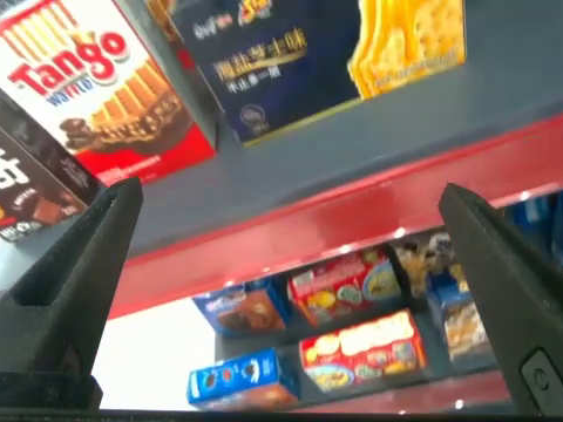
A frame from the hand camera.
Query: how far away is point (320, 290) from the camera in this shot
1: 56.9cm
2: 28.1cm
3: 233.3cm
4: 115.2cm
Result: 1
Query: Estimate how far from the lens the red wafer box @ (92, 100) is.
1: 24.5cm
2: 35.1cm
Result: 1
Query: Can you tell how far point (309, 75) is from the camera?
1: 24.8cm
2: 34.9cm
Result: 1
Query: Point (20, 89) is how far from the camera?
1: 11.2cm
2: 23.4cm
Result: 2
